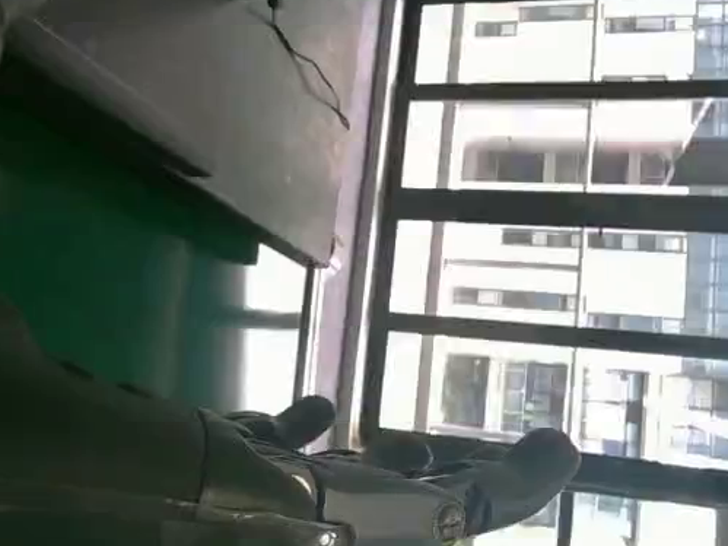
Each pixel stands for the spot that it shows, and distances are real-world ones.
Distance (pixel (609, 313), pixel (543, 197)):
60 cm.
pixel (562, 22) camera range:
303 cm.
larger camera distance pixel (161, 250) or pixel (239, 318):
Pixel (239, 318).
pixel (543, 197) camera range:
285 cm.
real distance pixel (161, 250) to pixel (239, 318):
17 cm.
depth of pixel (609, 313):
268 cm.
